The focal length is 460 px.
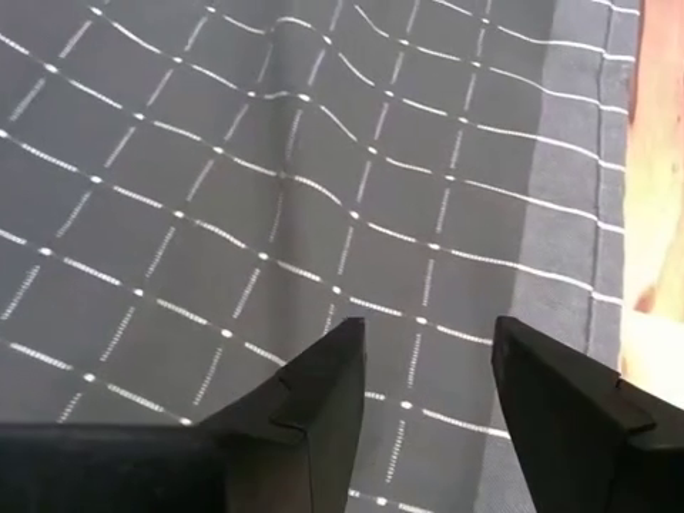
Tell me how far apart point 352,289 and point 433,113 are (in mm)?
93

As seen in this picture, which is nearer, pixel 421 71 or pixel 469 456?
pixel 469 456

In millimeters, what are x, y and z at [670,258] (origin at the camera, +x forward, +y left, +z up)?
(198, -149, -1)

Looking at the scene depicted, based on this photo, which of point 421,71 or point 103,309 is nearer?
point 103,309

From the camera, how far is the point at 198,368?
16.3 cm

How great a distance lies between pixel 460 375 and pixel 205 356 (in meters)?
0.093

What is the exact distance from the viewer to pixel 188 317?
0.554ft

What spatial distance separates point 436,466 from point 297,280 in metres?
0.084

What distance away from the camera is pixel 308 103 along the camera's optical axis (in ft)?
0.672

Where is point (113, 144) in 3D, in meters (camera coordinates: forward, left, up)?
(0.188, 0.090, 0.044)

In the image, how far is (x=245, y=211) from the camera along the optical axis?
0.185 m

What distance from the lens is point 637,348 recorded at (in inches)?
7.18

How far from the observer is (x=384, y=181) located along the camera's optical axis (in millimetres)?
196

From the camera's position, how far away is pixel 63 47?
200 millimetres

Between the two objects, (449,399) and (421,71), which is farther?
(421,71)

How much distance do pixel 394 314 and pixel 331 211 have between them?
0.160 feet

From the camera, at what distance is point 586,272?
0.191 m

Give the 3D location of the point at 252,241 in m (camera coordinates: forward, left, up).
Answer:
(0.181, 0.034, 0.006)

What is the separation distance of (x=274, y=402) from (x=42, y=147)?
6.69 inches

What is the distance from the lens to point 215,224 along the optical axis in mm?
182

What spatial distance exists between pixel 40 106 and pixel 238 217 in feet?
0.297
